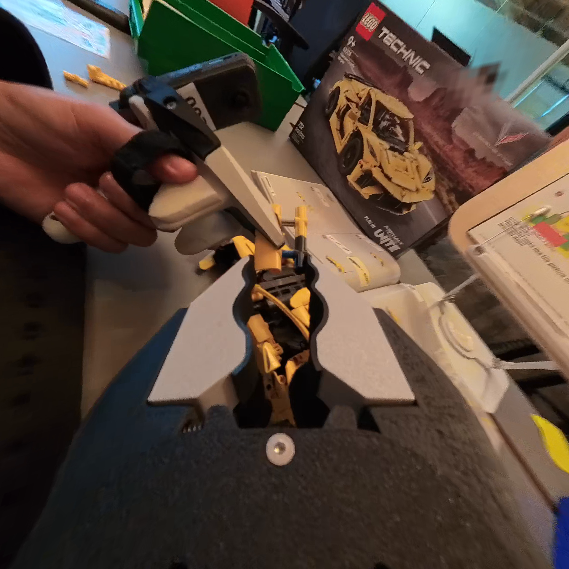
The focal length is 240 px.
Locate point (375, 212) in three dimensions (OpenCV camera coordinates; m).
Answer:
(0.181, -0.145, 0.476)

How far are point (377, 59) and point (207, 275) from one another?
1.598ft

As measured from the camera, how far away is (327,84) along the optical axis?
1.597 feet

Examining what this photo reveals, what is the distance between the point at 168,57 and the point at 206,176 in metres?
0.416

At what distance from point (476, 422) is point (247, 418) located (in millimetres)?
163

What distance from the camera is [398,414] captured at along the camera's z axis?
0.060 metres

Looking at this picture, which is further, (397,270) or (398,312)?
(397,270)

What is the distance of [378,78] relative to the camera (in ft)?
1.397

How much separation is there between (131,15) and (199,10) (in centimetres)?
15.0

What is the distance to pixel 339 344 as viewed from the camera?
3.08 inches

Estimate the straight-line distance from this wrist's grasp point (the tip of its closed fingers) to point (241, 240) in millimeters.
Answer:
113

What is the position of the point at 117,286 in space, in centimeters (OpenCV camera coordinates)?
(-14.1, 0.2, 20.2)

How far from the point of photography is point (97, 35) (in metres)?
0.400

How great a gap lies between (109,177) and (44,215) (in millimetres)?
57

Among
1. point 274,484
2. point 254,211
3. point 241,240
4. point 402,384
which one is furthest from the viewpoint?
point 241,240

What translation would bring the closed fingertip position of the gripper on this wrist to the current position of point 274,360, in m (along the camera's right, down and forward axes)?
(-0.007, 0.075, 0.036)

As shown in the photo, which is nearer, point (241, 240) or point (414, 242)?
point (241, 240)

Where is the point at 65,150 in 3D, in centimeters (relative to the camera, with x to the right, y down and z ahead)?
(-13.4, -8.2, 14.6)

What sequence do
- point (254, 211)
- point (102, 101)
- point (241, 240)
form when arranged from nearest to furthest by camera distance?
point (254, 211) < point (241, 240) < point (102, 101)

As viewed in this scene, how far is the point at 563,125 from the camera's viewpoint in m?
0.993

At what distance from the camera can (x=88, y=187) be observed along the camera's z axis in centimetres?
15.1

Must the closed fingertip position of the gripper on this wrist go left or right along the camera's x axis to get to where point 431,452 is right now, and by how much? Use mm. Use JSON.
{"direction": "right", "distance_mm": 33}

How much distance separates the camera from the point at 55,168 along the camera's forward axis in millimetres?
155

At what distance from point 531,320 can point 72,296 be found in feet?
1.548

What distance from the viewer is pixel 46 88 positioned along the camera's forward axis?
178mm

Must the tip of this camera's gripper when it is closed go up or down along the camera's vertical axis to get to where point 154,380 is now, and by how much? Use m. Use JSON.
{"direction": "down", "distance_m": 0.042}

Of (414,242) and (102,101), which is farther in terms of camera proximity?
(414,242)
